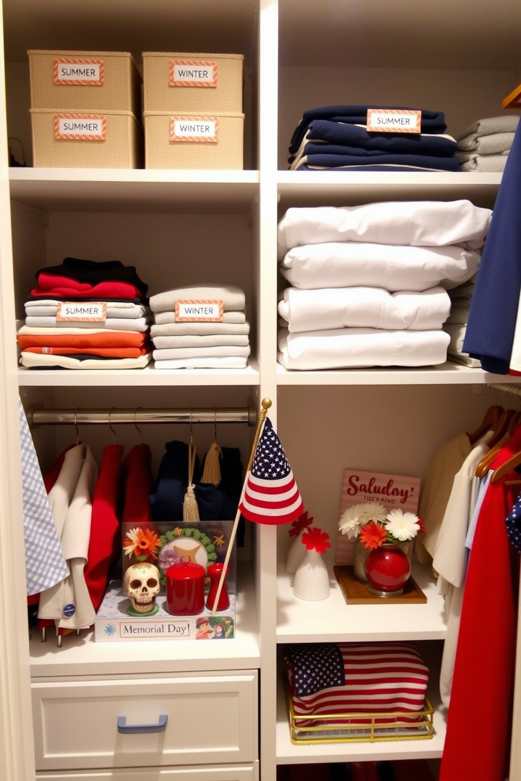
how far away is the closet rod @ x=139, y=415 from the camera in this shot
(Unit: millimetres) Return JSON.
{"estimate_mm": 2273}
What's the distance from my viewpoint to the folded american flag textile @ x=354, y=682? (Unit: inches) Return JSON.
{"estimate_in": 88.8}
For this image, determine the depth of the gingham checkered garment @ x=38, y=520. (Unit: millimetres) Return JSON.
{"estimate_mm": 2055}
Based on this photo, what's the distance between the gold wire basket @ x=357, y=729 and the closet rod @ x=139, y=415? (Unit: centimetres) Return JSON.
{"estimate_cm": 97.8}
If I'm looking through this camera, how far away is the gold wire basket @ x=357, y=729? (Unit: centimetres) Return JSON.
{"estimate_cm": 223.1}
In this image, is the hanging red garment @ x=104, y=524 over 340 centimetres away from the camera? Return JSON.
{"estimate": false}
